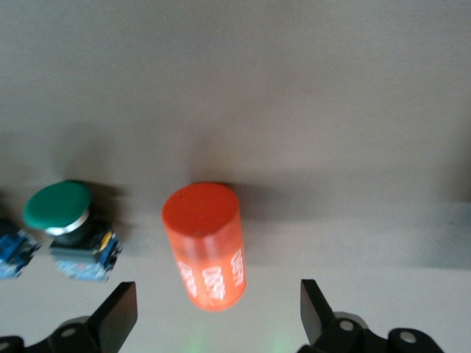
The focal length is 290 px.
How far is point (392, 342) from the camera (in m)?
0.096
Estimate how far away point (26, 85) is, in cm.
15.3
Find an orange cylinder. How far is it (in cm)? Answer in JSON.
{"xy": [202, 213], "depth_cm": 16.4}
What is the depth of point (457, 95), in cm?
13.5
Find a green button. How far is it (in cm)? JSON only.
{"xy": [56, 206], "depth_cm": 18.0}
